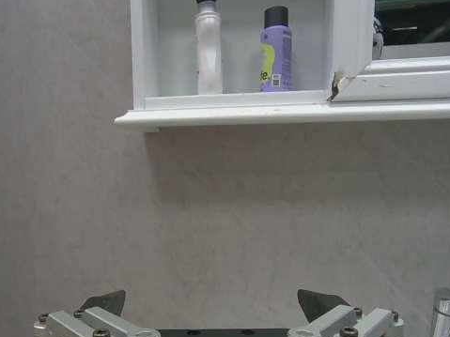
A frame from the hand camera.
Operator: Compute the real length of the purple bottle at (276,38). Report lengths in cm. Format: JSON
Robot: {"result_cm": 11.4}
Operator: Ignore everything else; how wide is the purple bottle at (276,38) (cm)? Format: JSON
Robot: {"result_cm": 4.0}
